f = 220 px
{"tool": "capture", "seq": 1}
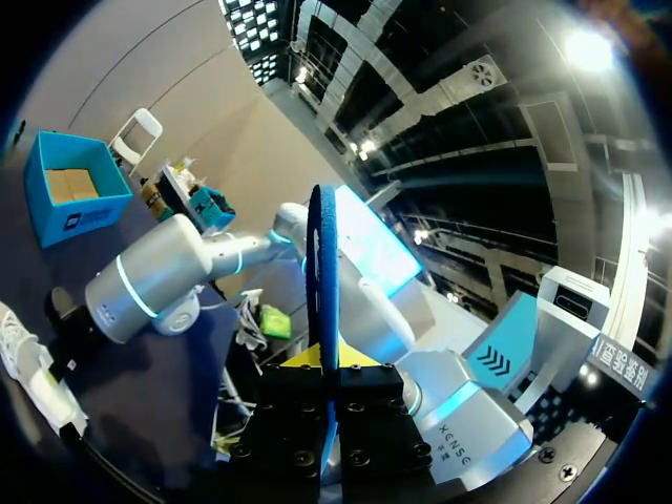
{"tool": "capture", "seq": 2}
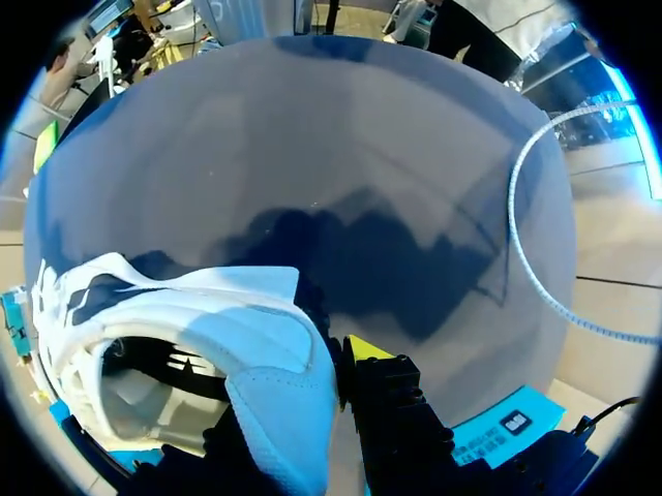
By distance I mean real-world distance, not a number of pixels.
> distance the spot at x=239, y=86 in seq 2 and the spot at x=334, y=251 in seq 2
The distance is about 24 cm.
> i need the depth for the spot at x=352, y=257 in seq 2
21 cm from the camera.
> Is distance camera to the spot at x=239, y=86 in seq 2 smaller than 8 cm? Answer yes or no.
no
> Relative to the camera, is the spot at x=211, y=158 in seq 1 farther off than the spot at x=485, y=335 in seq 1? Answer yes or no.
yes
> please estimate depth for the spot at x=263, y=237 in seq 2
It's 20 cm away.
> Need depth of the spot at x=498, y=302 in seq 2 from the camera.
It's 24 cm away.
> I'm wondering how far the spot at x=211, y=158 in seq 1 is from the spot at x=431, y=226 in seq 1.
Somewhere around 587 cm.
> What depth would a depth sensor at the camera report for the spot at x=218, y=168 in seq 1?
About 204 cm from the camera.
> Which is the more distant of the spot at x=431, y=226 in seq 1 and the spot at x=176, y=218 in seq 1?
The spot at x=431, y=226 in seq 1 is further.
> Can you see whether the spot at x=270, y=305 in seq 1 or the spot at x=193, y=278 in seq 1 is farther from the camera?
The spot at x=270, y=305 in seq 1, I'd say.
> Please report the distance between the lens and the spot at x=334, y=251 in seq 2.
Maybe 21 cm.
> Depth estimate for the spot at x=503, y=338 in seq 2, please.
About 24 cm from the camera.
